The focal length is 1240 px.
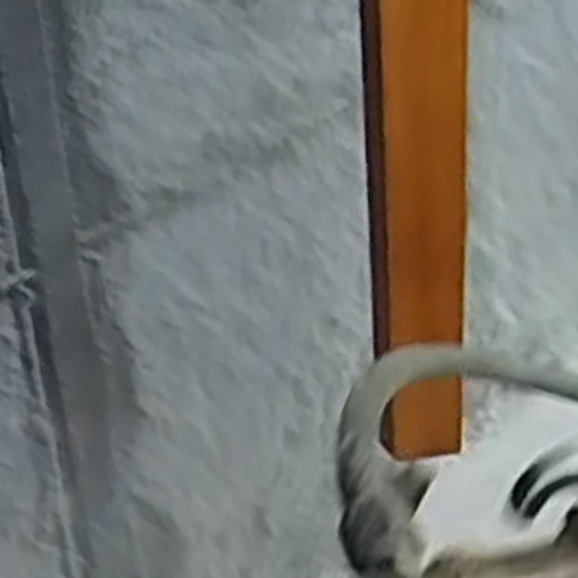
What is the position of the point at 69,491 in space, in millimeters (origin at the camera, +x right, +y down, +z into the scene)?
(-360, 330, 2038)

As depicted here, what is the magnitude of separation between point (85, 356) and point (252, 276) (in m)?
0.366

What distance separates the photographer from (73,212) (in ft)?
5.965

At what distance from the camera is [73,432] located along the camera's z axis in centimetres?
199.3

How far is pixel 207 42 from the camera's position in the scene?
1.912 meters

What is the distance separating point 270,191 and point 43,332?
18.92 inches

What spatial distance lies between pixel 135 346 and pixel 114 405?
0.338ft

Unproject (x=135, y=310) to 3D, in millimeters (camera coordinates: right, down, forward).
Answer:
(-251, 35, 2009)

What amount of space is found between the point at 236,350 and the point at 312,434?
323mm

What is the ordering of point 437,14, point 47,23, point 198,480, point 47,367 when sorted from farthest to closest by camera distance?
point 198,480, point 47,367, point 47,23, point 437,14

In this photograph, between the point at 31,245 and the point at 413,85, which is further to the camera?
the point at 31,245

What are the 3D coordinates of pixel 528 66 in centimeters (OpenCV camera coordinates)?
(51.4, -47.9, 266.4)

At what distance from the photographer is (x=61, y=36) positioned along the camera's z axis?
1685mm

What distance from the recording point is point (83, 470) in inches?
80.37

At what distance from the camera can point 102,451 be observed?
205.7 centimetres

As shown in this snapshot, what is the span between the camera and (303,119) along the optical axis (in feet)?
6.969

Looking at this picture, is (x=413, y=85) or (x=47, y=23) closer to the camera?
(x=413, y=85)

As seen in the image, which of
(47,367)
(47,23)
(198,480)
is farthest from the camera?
(198,480)

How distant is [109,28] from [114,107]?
0.124 metres

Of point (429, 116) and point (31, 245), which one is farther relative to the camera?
point (31, 245)

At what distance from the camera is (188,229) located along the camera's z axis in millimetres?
2020

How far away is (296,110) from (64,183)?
493 millimetres

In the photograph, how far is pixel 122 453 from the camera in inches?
82.39
